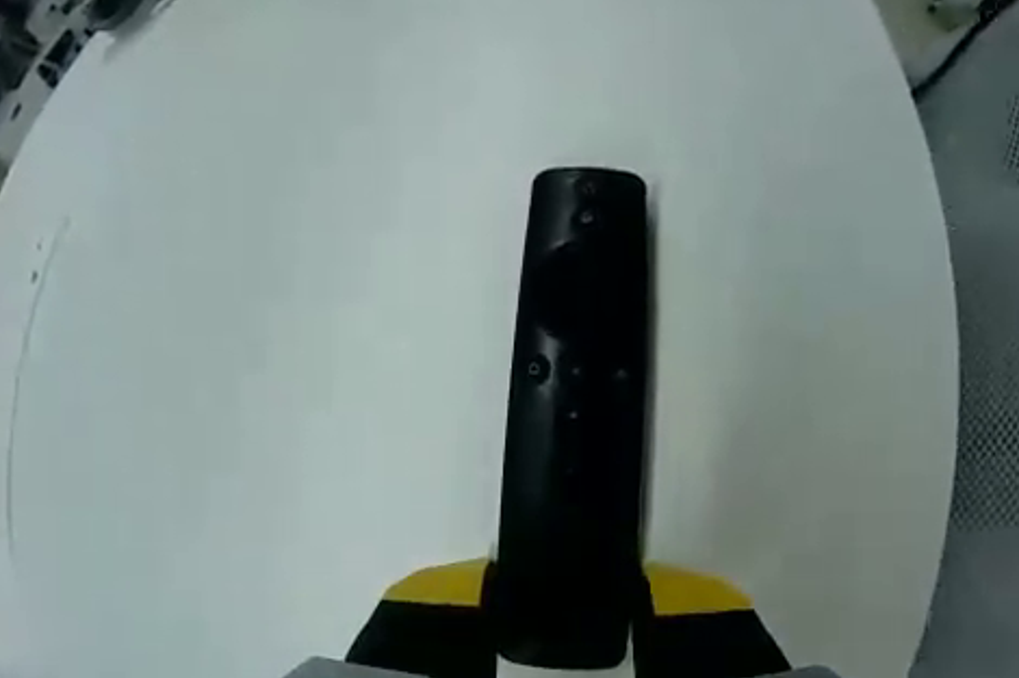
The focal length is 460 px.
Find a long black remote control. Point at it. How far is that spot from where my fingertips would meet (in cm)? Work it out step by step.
Where the fingertips would meet: at (559, 506), depth: about 12.4 cm
Long black remote control: at (569, 568), depth: about 10.1 cm
Forward = object depth - fingertip depth = 10.1 - 12.4 = -2.3 cm
Right of the fingertips: about 0.3 cm
Down from the fingertips: about 0.8 cm
Distance = sqrt(forward^2 + right^2 + down^2) = sqrt((-2.3)^2 + 0.3^2 + 0.8^2) = 2.5 cm
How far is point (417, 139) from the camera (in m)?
0.17
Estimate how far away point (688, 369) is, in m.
0.14
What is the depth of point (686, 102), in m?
0.17
